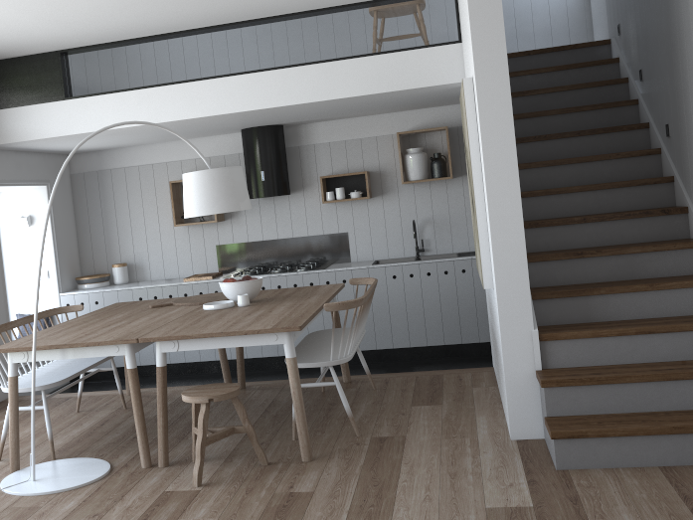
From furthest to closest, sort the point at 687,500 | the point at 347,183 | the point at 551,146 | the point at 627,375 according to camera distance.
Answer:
the point at 347,183 → the point at 551,146 → the point at 627,375 → the point at 687,500

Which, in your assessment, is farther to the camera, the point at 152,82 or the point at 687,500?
the point at 152,82

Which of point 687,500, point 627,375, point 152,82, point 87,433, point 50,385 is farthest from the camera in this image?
point 152,82

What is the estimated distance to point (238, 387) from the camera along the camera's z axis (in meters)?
4.78

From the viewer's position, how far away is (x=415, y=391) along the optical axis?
20.7ft

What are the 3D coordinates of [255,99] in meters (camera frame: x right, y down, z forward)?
(-0.71, -1.24, 6.73)

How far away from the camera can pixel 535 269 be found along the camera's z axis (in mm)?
5429

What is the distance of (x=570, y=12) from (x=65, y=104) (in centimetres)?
462

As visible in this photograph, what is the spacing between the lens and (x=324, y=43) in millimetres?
6709

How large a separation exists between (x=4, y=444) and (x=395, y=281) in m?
3.86

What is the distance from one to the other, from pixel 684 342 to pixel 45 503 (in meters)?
3.44

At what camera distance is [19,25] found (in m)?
5.85

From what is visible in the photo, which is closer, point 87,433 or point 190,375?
point 87,433

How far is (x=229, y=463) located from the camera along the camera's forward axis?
16.2 feet

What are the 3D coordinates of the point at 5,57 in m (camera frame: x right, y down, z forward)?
(-2.78, -1.66, 6.87)

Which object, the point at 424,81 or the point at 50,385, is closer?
the point at 50,385

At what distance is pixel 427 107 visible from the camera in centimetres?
844

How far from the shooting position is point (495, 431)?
5155 millimetres

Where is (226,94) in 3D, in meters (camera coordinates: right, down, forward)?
(-0.94, -1.29, 6.75)

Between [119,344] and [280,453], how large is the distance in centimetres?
111

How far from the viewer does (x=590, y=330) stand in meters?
4.87

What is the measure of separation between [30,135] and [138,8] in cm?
178

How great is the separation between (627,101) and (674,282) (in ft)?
6.56
